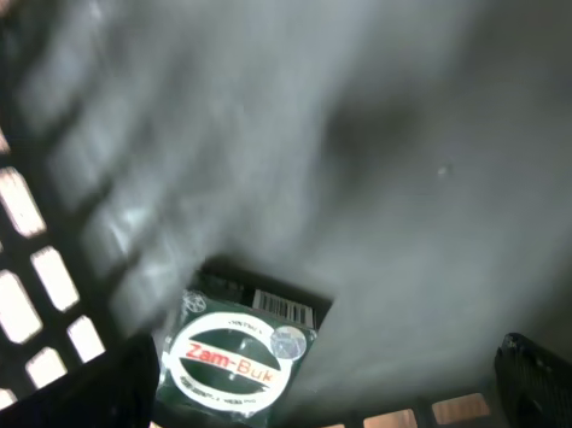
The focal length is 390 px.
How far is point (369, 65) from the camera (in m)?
0.168
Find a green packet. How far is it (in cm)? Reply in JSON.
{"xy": [237, 349], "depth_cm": 17.9}
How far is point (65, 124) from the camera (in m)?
0.170
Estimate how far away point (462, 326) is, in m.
0.202
